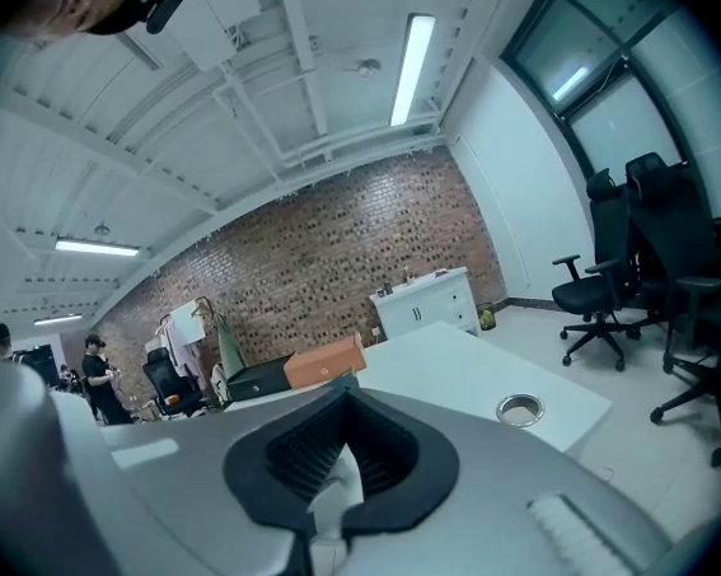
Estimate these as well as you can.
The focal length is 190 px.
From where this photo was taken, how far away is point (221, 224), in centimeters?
about 221.5 centimeters
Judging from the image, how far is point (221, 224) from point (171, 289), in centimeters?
about 137.9 centimeters
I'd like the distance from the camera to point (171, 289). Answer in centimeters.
about 221.6 centimeters
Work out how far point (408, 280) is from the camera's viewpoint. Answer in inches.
about 86.9 inches
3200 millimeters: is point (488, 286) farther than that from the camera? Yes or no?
no
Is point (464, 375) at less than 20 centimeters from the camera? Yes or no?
no
